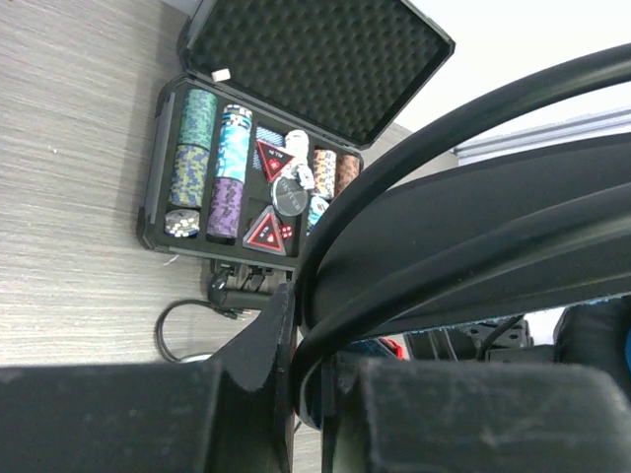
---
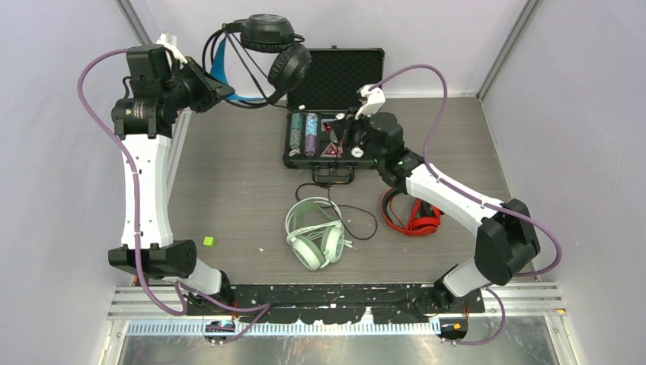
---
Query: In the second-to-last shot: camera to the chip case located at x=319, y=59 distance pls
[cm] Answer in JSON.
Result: {"value_cm": 57.4}
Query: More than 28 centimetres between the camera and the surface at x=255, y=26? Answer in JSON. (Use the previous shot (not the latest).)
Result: {"value": true}
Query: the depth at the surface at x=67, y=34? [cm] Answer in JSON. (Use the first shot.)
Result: {"value_cm": 46.9}
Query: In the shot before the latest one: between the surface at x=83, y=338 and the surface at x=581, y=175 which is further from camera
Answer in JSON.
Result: {"value": "surface at x=83, y=338"}
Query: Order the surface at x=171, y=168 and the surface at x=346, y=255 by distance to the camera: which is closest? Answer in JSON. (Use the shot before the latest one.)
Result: {"value": "surface at x=346, y=255"}
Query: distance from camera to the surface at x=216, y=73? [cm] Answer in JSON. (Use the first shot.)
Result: {"value_cm": 51.5}
